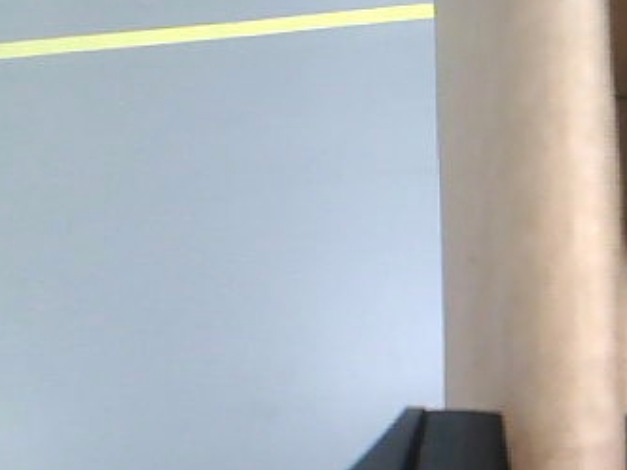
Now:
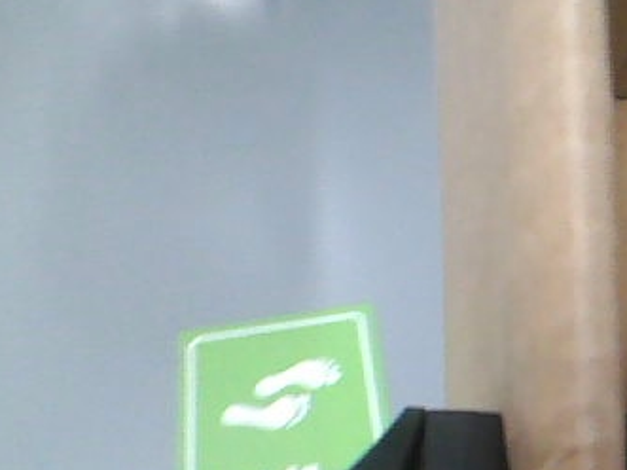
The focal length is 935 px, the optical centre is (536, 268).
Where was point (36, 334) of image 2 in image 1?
[37, 333]
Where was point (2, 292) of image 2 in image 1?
[3, 291]
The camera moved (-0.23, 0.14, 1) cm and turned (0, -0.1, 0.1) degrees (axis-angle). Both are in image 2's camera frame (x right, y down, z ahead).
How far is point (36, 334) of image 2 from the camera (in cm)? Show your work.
In image 1: (37, 333)
Lens distortion: small
With the camera's turn undone = (37, 333) rotated by (0, 0.1, -0.1) degrees = (39, 334)
Disparity in x = 39 - 36 = 3 px, too small to triangulate
Estimated depth ≈ 133.1 cm
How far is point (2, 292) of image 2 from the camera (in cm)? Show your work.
In image 1: (3, 291)
Lens distortion: small
With the camera's turn undone = (3, 291) rotated by (0, 0.1, -0.1) degrees = (5, 292)
Disparity in x = 5 - 2 = 3 px, too small to triangulate
Estimated depth ≈ 141.5 cm
